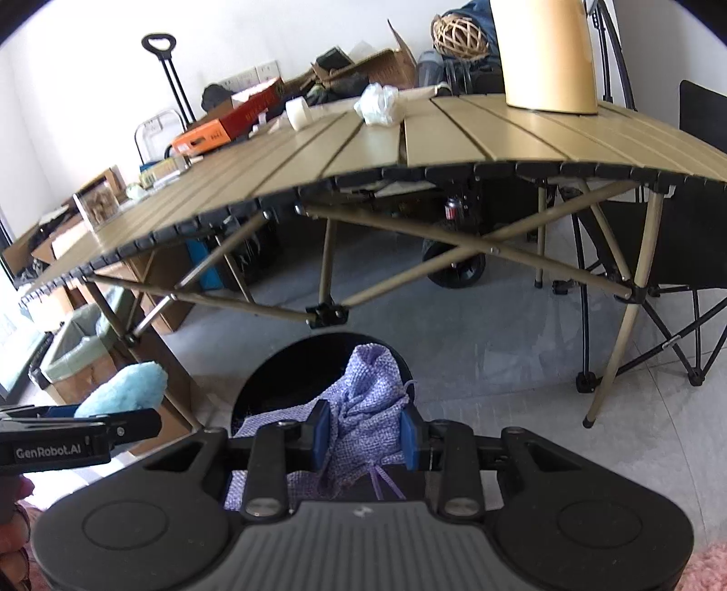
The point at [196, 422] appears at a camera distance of 27.0 inches.
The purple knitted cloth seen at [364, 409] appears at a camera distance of 5.1 inches.
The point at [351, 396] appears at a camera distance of 5.3 inches.
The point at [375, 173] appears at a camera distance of 8.2 inches.
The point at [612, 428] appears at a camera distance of 19.4 inches.
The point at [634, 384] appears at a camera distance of 21.2 inches.
